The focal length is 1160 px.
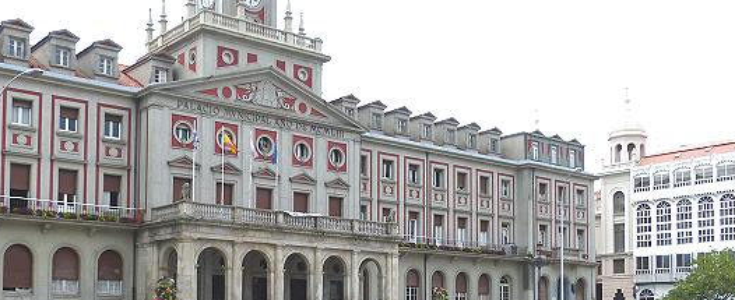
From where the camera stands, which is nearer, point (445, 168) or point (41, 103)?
point (41, 103)

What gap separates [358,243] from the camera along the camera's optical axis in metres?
59.8

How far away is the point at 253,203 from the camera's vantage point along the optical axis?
5921 cm

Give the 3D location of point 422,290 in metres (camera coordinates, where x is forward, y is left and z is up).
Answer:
(70.20, -3.31, -8.49)

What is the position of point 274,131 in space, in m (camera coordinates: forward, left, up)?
(60.45, 4.84, 0.95)

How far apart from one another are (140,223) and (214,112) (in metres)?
6.84

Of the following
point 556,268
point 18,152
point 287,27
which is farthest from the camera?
point 556,268

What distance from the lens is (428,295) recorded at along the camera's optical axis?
231 ft

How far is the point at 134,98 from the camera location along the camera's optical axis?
56.6 m

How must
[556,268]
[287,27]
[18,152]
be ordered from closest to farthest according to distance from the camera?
1. [18,152]
2. [287,27]
3. [556,268]

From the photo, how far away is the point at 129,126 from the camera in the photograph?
186 ft

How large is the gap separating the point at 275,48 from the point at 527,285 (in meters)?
25.4

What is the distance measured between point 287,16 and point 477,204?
63.7 ft

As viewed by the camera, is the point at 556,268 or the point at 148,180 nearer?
the point at 148,180

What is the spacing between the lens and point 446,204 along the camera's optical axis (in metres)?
73.2

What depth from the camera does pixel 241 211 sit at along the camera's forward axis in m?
54.8

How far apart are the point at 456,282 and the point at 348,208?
38.3ft

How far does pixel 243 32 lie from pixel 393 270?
14.7 meters

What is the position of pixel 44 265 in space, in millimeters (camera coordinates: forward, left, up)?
(52244, 14649, -5256)

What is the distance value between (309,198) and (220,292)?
24.2ft

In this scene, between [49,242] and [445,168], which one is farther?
[445,168]

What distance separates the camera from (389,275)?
200 ft

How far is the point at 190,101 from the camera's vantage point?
2248 inches
